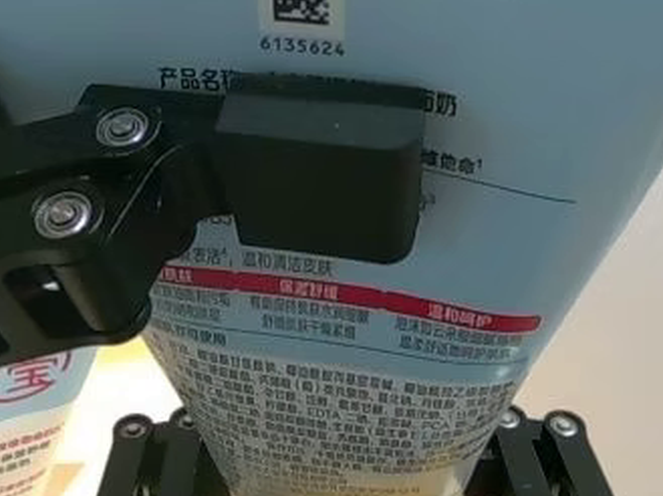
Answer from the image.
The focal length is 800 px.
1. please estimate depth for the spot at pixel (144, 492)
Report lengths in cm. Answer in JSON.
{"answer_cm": 14.2}
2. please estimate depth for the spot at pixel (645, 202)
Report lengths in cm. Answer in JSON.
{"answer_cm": 36.6}
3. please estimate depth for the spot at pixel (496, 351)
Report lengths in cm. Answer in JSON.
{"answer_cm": 9.3}
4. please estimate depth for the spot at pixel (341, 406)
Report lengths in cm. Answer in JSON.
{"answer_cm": 10.5}
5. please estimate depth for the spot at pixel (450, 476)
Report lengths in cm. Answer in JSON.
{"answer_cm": 12.0}
